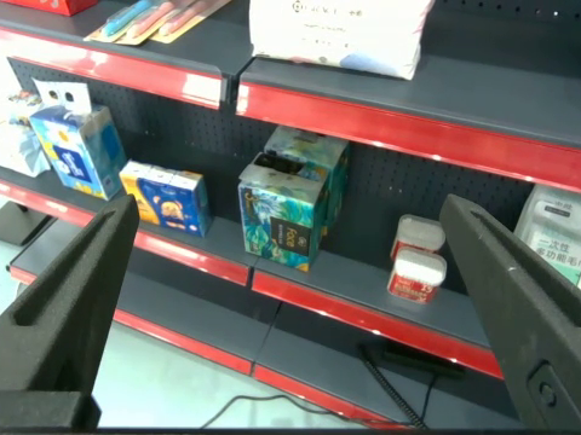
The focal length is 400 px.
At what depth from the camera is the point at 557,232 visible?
0.669 m

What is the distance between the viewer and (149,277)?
1.072m

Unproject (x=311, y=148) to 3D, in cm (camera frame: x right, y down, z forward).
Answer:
(3.5, -11.7, 68.5)

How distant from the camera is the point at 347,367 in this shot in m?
0.975

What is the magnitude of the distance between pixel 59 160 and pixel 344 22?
630 millimetres

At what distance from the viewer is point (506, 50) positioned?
0.522m

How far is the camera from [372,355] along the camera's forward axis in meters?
0.996

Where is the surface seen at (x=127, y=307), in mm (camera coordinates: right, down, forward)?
(-419, 233, 1000)

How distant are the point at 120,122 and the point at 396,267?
2.340 feet

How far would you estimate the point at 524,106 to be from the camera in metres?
0.433

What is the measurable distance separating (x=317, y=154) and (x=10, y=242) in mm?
1147

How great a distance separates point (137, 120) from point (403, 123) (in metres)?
0.699

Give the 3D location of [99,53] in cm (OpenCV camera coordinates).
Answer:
(-24.6, -21.2, 50.2)

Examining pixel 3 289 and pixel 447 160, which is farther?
pixel 3 289

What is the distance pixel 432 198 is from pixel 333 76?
0.430 metres

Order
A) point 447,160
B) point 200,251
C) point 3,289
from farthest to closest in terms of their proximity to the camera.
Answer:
point 3,289, point 200,251, point 447,160

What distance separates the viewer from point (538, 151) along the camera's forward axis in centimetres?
40.4

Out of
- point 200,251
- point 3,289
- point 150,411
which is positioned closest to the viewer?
point 200,251

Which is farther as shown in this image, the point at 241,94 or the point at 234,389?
the point at 234,389

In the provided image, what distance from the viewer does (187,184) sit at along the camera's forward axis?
686 millimetres

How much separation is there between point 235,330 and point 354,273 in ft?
1.320

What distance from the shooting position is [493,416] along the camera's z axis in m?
0.937

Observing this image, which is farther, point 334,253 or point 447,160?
point 334,253
